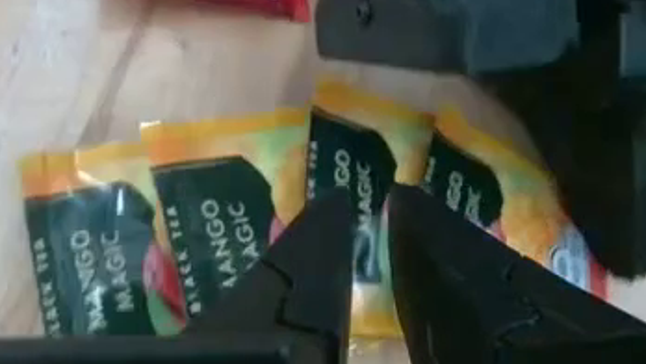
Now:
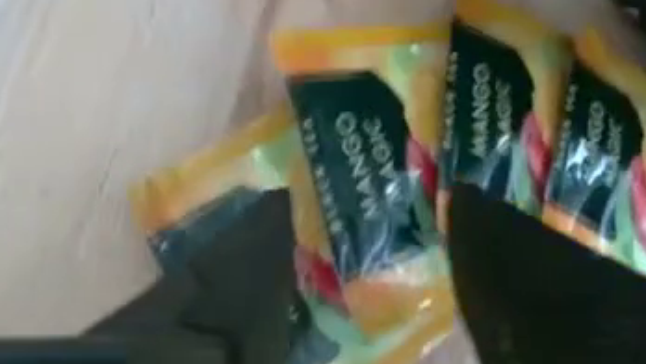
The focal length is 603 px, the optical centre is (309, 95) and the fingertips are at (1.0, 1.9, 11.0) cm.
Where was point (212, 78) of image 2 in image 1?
[64, 110]
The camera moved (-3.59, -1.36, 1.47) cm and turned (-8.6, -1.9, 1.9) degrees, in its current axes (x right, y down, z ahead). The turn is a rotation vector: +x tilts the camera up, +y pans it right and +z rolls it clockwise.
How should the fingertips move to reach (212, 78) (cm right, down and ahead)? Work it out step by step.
In image 1: (64, 110)
Lens distortion: small
Without the rotation = (64, 110) rotated by (8.6, 1.9, -1.9) degrees = (85, 27)
Shift in x = 85 - 212 = -127 px
Pixels from centre = 85 - 309 = -224 px
Depth = (focal length * move right - pixels from centre * move ahead) / shift = (603 * (-3.59) - (-224) * 1.47) / (-127) = (-2164.77 - (-329.28)) / (-127) = -1835.49 / (-127) = 14.5 cm
Right of the camera = (x - centre x) * depth / focal length = (212 - 309) * 14.5 / 603 = -2.3 cm
Down from the camera = (y - centre y) * depth / focal length = (78 - 95) * 14.5 / 603 = -0.4 cm
Offset = (right, down, depth) - fingertips = (-2.3, -0.4, 14.5) - (1.0, 1.9, 11.0) = (-3.3, -2.3, 3.5) cm
Between the fingers? no
